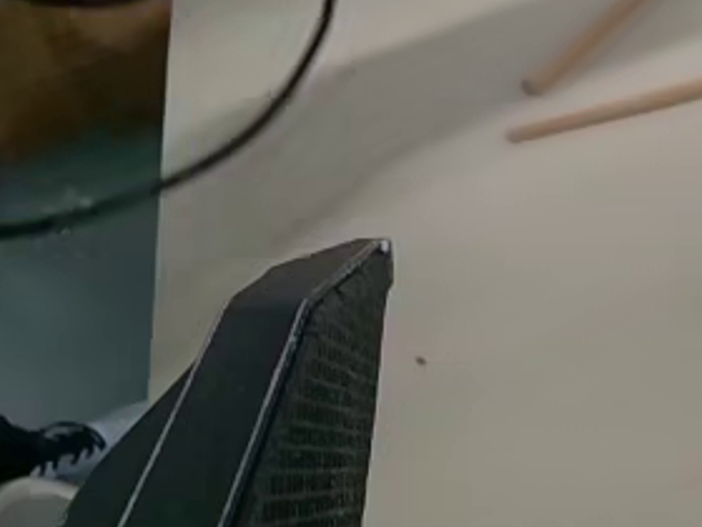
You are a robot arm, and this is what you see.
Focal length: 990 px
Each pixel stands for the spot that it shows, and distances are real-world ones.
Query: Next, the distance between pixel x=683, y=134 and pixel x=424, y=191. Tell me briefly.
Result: Just about 10.1 cm.
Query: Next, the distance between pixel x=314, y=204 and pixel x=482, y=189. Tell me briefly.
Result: Just about 6.2 cm.
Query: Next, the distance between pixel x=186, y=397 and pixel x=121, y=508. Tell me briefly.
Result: Just about 1.0 cm.
